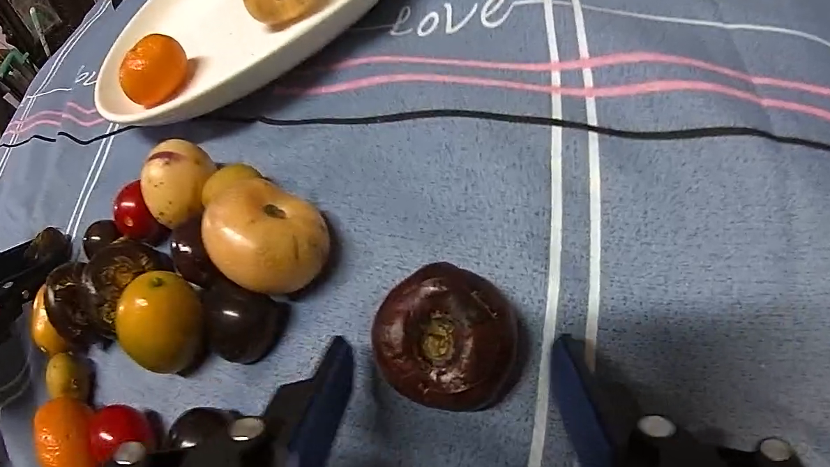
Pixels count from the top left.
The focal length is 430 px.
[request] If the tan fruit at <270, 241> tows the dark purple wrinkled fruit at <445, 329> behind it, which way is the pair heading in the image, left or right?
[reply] Left.
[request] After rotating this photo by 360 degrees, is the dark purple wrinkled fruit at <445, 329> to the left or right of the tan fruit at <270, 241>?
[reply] Right.
